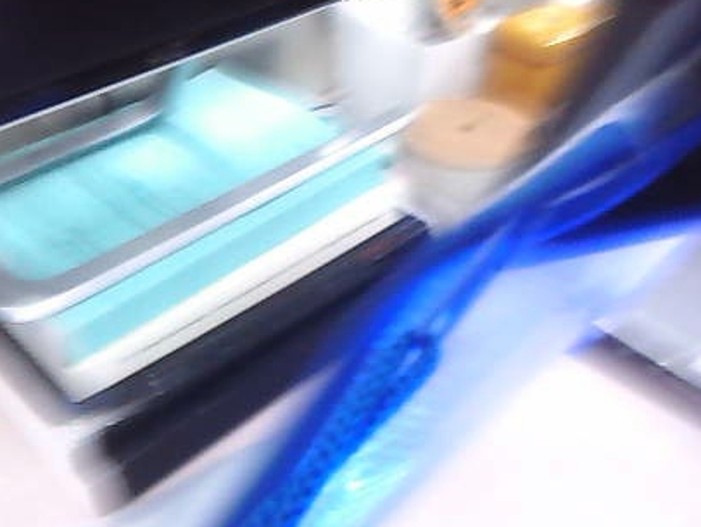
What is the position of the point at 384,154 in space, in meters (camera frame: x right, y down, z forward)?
(0.023, -0.076, 0.543)

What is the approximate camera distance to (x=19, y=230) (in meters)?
0.444

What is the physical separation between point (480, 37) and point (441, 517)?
1.272 ft

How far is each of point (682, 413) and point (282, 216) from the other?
10.61 inches

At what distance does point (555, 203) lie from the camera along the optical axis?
134 mm

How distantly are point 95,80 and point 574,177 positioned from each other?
1.125 ft

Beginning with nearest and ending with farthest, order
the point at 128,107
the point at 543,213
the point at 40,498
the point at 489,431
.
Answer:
the point at 543,213, the point at 40,498, the point at 489,431, the point at 128,107

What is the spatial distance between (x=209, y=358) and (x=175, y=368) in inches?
0.81

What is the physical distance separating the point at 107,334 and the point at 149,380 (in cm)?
3.6

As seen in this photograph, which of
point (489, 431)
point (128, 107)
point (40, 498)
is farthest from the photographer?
point (128, 107)

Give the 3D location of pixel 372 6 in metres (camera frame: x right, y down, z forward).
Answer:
(0.018, -0.217, 0.661)

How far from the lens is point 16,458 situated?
0.439m

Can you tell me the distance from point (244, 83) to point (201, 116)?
0.061 m

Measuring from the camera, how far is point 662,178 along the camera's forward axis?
14.0 cm

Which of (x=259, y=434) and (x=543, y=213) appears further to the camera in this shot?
(x=259, y=434)

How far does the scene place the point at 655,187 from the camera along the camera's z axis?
0.459 ft

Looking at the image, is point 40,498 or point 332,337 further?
point 332,337

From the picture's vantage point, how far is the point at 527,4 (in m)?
0.676

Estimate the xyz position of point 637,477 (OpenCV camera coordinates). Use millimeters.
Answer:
(159, 119, 445)

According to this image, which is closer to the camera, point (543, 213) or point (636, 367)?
point (543, 213)

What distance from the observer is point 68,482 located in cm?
42.7

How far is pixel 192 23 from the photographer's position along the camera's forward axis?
45.0cm

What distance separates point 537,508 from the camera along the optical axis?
1.400 ft
